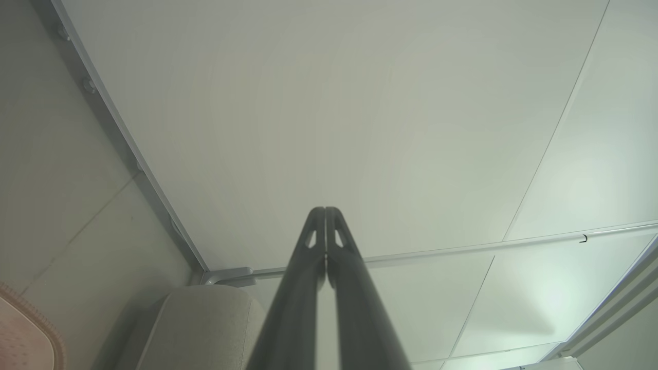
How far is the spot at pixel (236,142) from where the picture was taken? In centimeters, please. ~64 cm
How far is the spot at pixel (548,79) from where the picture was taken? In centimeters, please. ~59 cm
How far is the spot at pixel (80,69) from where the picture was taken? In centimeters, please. ~55 cm
